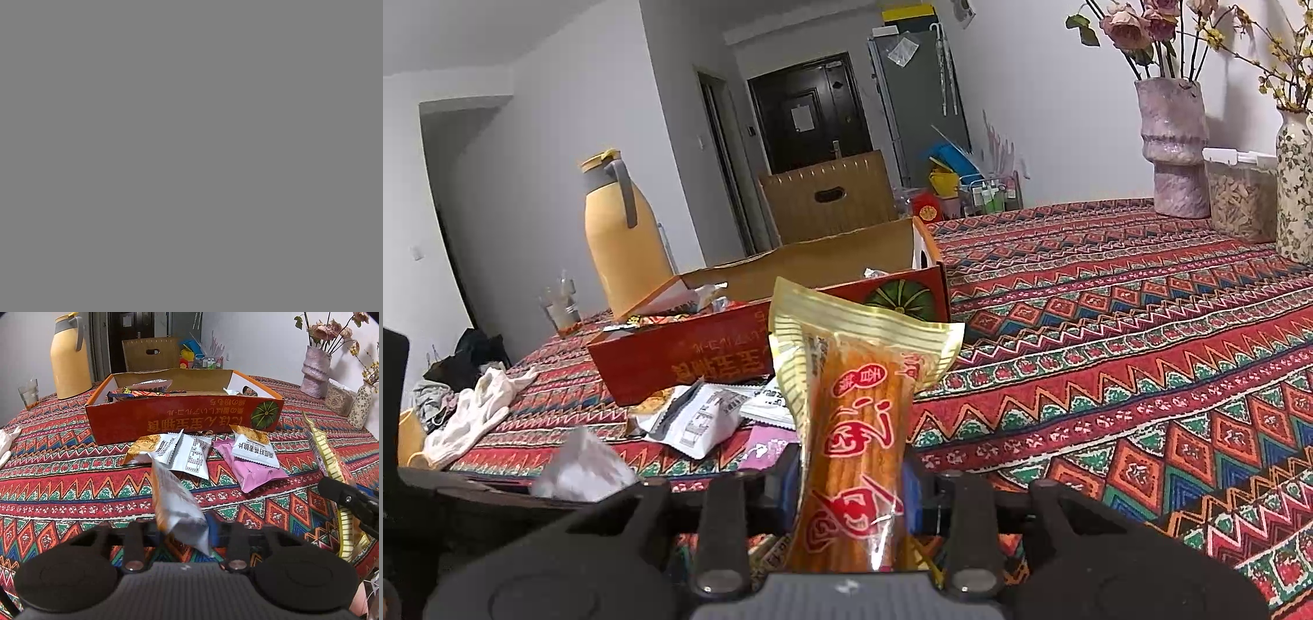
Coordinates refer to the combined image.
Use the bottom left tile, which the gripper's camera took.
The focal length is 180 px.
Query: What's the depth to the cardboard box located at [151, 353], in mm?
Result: 1017
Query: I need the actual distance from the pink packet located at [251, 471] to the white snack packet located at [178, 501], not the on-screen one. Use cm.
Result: 11.0
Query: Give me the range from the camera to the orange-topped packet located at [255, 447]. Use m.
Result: 0.205
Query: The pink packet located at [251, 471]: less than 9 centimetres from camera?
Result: No
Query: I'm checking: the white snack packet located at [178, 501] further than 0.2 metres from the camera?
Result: No
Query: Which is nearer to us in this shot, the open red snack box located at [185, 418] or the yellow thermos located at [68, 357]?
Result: open red snack box
